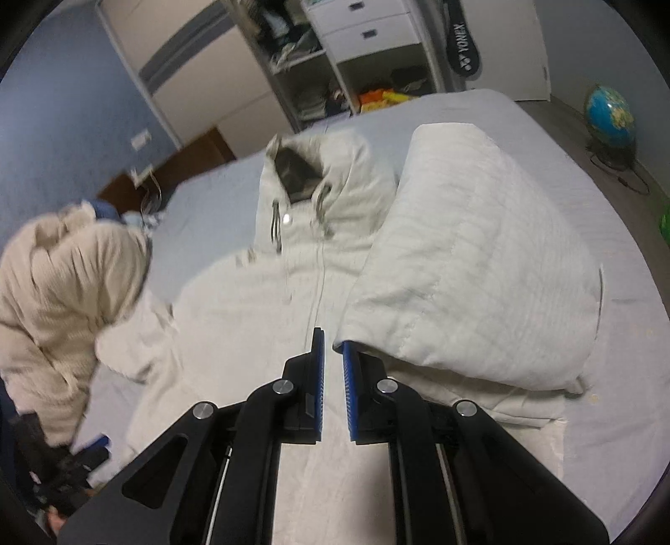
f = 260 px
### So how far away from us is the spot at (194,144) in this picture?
~100.9 centimeters.

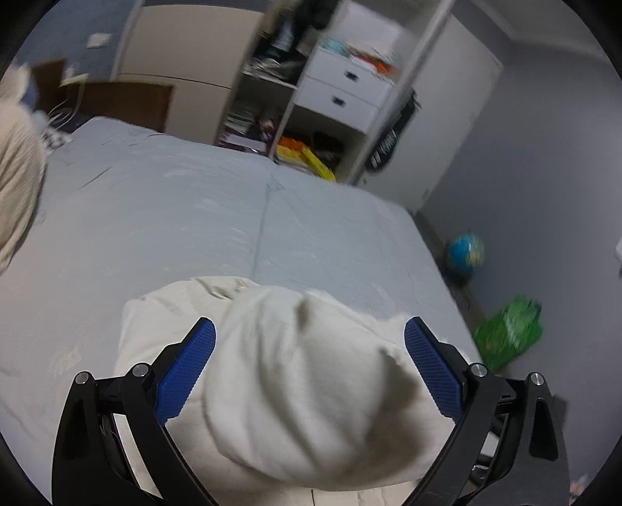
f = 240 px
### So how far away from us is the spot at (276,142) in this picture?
~140.9 centimeters.

